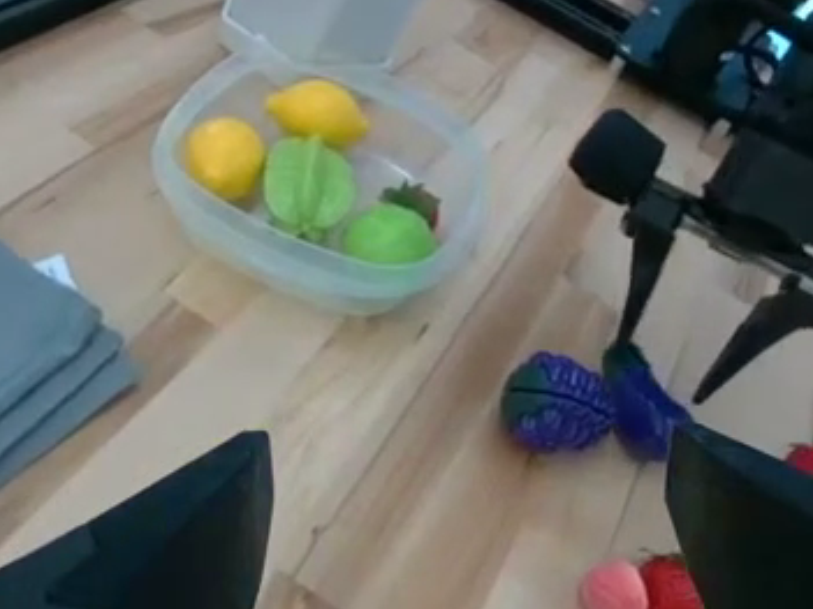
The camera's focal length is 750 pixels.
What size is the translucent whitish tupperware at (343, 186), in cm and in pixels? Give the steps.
Physical size ≈ 17.8 cm
Edges: (168, 116), (475, 239)
Size in pixels = sqrt((475 - 168)^2 + (239 - 116)^2) = 331 px
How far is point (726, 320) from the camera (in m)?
0.505
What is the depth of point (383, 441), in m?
0.368
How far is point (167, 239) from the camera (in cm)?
40.4
